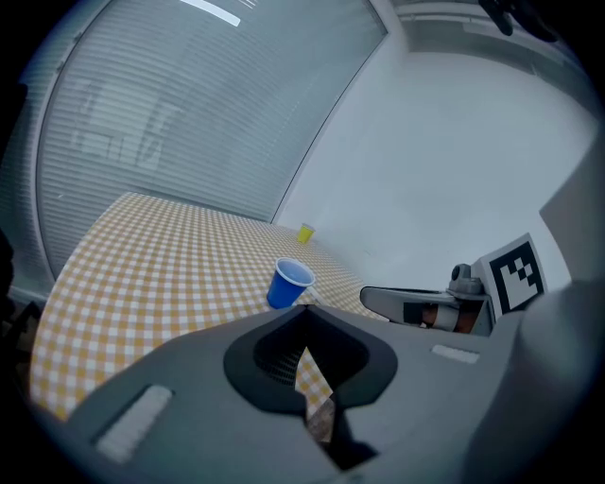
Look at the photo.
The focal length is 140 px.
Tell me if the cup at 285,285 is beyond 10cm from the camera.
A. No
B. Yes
B
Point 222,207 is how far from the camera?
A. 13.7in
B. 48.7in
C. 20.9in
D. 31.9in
C
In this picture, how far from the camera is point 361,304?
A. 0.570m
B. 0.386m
B
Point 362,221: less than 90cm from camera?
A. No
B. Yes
B
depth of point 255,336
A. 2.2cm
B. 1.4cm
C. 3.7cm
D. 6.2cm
D
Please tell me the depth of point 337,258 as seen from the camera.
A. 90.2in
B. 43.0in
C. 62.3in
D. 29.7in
D
